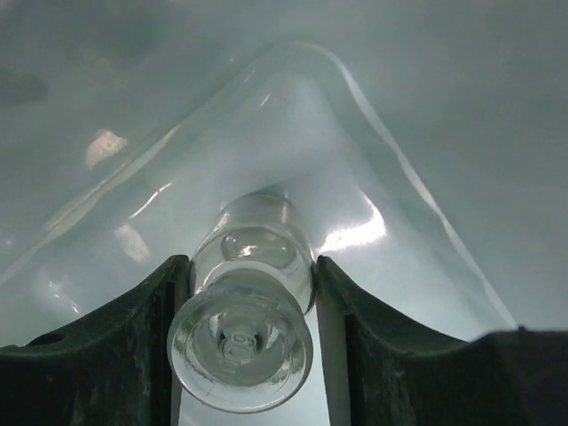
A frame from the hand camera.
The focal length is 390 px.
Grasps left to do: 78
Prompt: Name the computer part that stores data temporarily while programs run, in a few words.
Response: RAM (random-access memory)

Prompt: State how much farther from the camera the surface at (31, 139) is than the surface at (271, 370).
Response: 69 millimetres

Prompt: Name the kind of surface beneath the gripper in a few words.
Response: A smooth, shiny, pale surface

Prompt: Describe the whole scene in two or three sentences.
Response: Two black gripper fingers hold a clear, round, cylinder-like object between them. Beneath it is a glossy, pale grey-green surface with a raised or recessed edge that forms a rounded corner. Bright reflections of light show on the surface.

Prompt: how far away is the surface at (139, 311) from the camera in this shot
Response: 88 millimetres

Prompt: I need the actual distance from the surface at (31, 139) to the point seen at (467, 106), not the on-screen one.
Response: 195 millimetres

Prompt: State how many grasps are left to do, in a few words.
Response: 78 grasps

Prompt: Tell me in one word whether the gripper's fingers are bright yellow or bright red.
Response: Black

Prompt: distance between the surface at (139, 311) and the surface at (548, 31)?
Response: 193 millimetres

